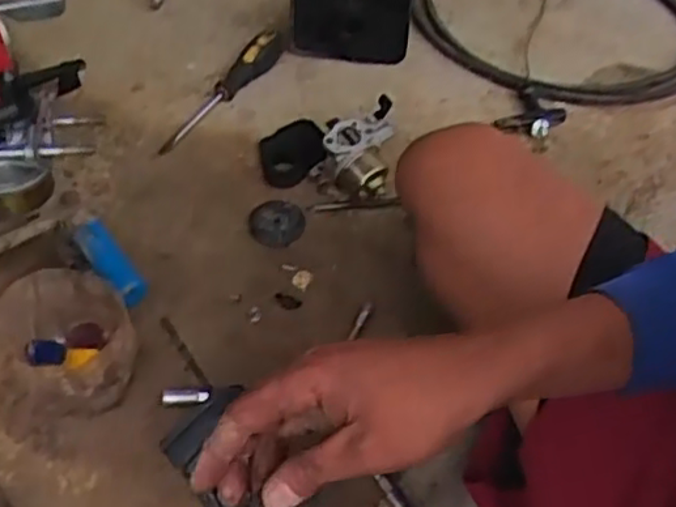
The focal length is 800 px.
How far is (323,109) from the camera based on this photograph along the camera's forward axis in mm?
916

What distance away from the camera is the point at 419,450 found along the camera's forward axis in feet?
1.306

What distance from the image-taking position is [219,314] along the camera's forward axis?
28.26 inches

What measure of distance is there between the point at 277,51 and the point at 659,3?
1.754 feet

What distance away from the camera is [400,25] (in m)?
0.966

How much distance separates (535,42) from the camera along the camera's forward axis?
101.9 cm

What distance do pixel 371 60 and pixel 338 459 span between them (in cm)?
66.7

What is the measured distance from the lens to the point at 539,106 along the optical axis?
3.002 ft

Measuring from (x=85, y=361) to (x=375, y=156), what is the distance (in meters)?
0.357

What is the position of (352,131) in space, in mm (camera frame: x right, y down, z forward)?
(14, -122, 798)

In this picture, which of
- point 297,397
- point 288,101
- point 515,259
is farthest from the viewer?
point 288,101

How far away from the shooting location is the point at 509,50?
1.006 metres

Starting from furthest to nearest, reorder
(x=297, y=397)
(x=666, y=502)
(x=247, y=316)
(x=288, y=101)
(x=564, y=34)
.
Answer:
(x=564, y=34) > (x=288, y=101) > (x=247, y=316) > (x=666, y=502) > (x=297, y=397)

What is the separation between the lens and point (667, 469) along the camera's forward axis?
1.655 ft

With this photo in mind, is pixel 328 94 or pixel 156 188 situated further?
pixel 328 94

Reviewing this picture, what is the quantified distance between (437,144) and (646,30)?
1.795 ft

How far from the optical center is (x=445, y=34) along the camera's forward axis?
1.028 meters

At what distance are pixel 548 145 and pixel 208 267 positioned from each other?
1.324 feet

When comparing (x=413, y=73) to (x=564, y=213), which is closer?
(x=564, y=213)

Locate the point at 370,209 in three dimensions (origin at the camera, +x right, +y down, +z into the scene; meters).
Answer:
(0.033, -0.044, 0.807)

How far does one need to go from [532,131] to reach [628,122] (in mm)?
127

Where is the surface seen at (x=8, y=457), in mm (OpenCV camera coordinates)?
(-257, 159, 615)

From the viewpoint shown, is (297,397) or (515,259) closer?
(297,397)
